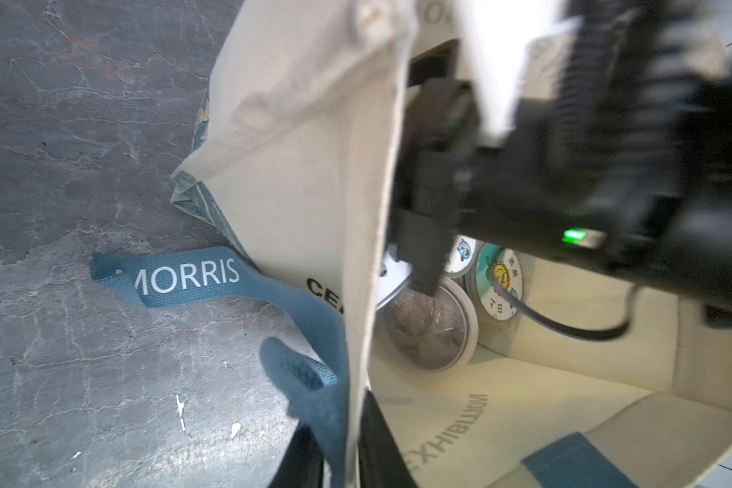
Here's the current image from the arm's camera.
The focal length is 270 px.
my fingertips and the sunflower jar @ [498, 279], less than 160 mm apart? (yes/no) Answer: No.
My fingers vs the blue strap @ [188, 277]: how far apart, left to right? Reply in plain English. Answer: From here, 117 mm left.
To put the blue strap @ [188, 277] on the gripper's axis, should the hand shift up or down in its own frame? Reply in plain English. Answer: In the tool frame, the vertical direction toward the blue strap @ [188, 277] is down.
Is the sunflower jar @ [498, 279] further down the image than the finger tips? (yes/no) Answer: No.
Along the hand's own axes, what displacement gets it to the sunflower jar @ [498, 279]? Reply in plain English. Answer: Shift 151 mm right, 54 mm down and 155 mm forward.
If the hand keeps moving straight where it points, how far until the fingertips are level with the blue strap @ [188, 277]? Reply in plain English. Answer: About 116 mm, forward only.
